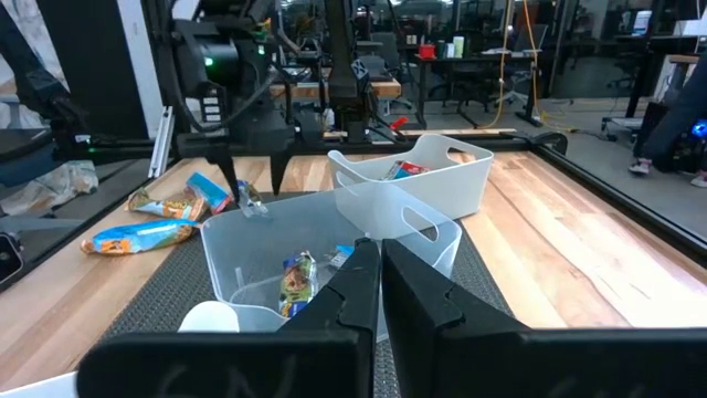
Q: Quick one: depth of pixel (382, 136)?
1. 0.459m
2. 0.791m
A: 2. 0.791m
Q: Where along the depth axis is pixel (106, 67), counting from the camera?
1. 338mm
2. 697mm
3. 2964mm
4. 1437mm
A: 3. 2964mm
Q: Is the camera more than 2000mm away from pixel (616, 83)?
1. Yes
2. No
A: 1. Yes
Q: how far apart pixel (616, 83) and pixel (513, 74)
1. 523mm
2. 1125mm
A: 2. 1125mm
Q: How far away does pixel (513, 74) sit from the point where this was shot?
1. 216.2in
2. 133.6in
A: 2. 133.6in
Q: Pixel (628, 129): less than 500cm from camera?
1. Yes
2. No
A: 1. Yes
